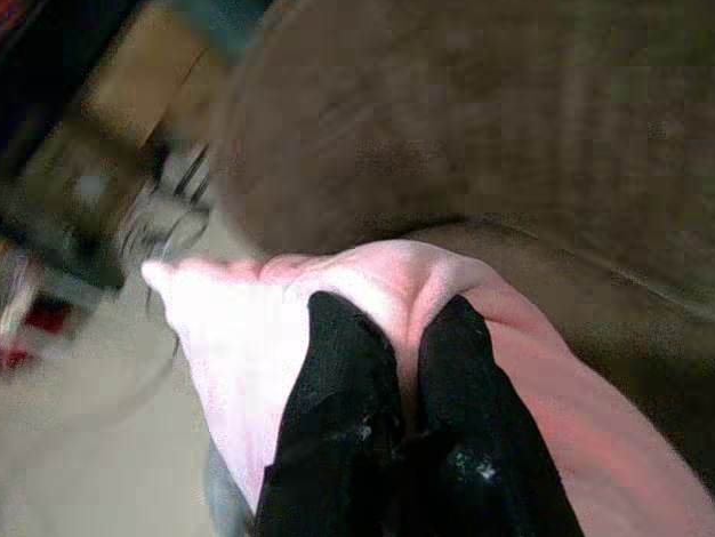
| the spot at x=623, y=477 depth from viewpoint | 9.7 cm |
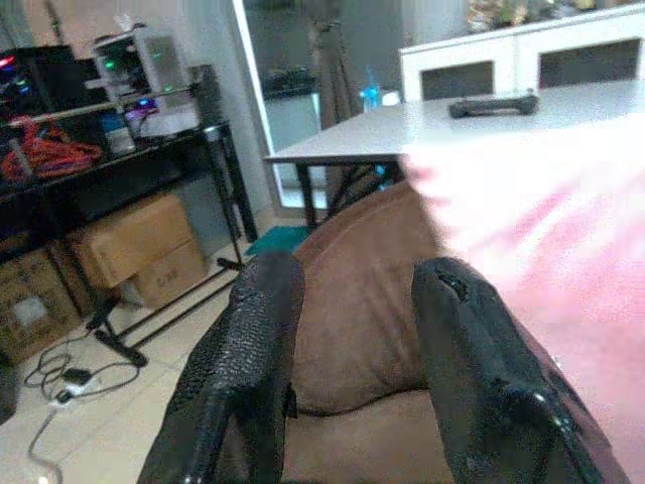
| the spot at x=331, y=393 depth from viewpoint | 67.6 cm |
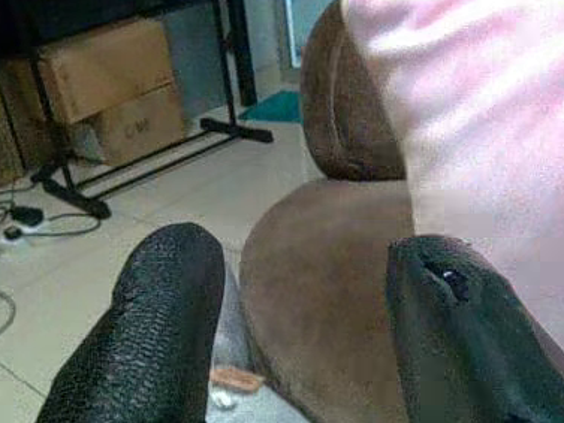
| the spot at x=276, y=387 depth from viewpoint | 59.0 cm |
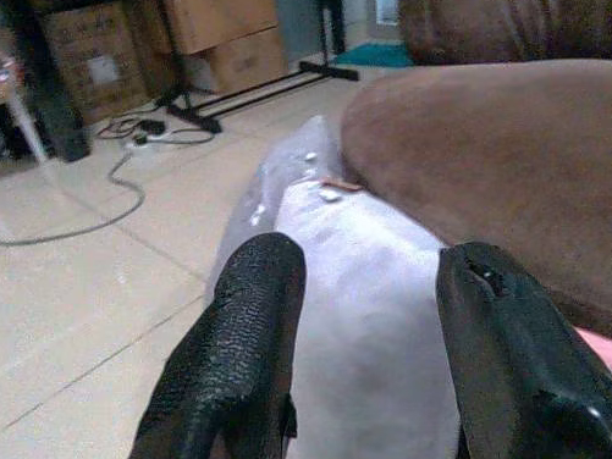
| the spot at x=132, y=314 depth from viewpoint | 98.8 cm |
